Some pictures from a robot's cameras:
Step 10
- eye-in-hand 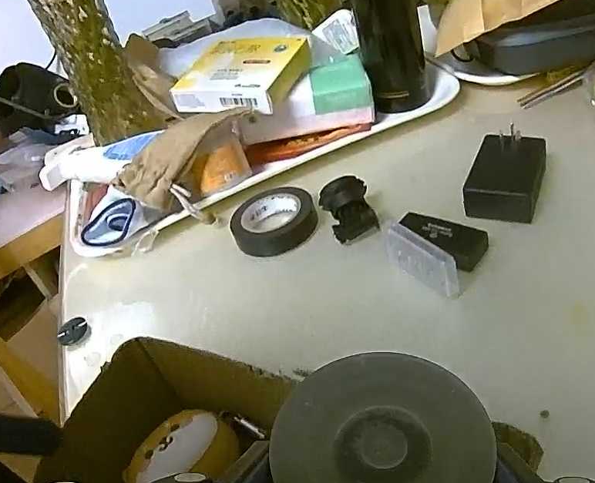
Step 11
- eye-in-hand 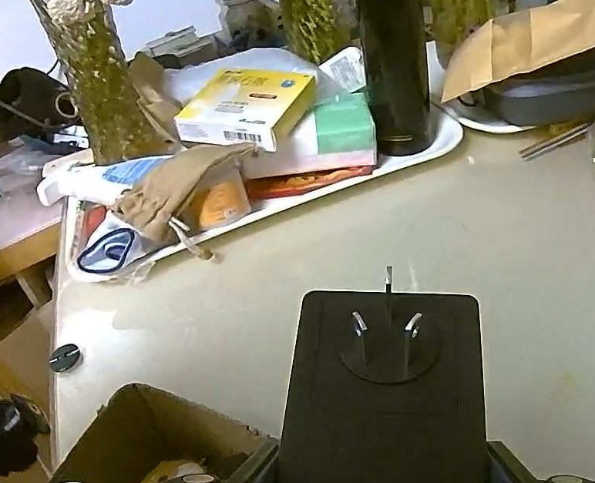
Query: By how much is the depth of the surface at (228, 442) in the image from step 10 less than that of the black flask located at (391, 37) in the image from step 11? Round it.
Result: 23 centimetres.
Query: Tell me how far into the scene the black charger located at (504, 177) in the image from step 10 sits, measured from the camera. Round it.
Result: Around 42 centimetres.
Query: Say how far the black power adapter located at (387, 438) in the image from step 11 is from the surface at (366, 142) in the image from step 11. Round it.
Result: Around 46 centimetres.
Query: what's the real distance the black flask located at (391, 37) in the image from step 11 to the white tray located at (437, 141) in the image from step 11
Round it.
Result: Around 13 centimetres.
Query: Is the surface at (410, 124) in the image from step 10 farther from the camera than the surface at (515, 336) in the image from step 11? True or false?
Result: True.
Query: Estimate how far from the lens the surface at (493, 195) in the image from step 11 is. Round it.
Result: Around 52 centimetres.
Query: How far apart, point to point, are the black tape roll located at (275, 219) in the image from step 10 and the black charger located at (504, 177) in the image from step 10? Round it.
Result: Around 20 centimetres.
